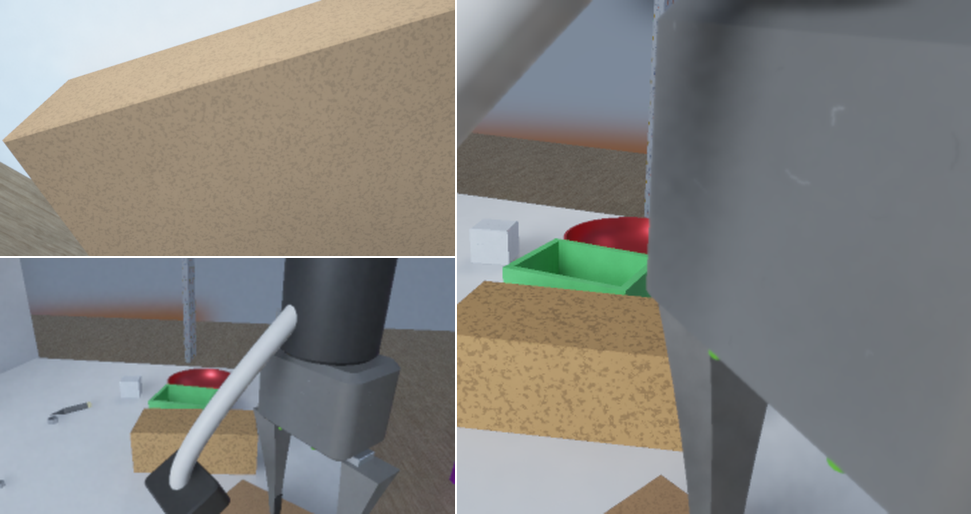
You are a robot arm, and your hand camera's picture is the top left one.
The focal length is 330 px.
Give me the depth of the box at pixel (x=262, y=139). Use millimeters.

127 mm.

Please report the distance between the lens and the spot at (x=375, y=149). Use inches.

5.1 in.

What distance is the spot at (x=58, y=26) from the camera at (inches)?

6.6 in.

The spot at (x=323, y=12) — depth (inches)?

5.6 in.

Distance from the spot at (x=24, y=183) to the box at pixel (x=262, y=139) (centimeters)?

113.4 cm.

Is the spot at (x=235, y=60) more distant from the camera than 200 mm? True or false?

False.

